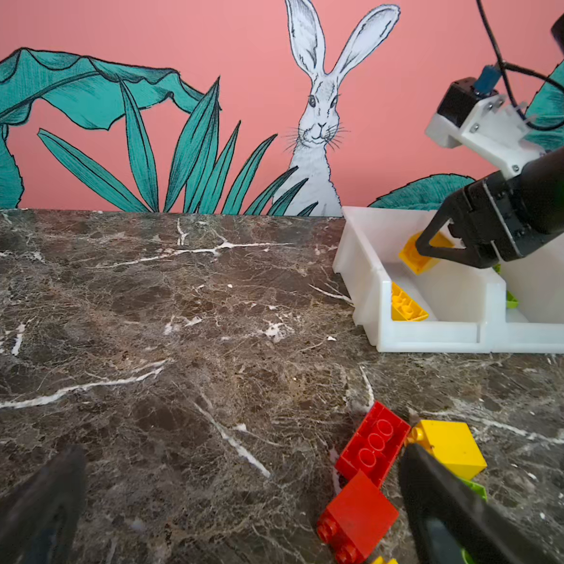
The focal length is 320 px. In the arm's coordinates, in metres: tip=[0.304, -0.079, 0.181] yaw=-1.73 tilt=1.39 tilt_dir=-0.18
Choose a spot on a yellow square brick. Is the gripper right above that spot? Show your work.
Yellow square brick: at (444, 437)
Where the gripper would land: below the image
Error right in the image ~ 0.173 m
Error up in the image ~ 0.083 m
Image right, in the arm's axes = (cos(yaw), sin(yaw)) = (cos(-1.73), sin(-1.73)) = (-0.159, -0.987)
Image up, in the arm's axes = (-sin(yaw), cos(yaw)) = (0.987, -0.159)
Move = error right * image right + error up * image up = 0.173 * (-0.159, -0.987) + 0.083 * (0.987, -0.159) = (0.054, -0.184) m
Target = tip + move = (0.304, -0.079) + (0.054, -0.184) = (0.358, -0.263) m
Length of the move = sqrt(0.054**2 + (-0.184)**2) = 0.192 m
Lined up (within 0.02 m)? 0.192 >= 0.02, so no
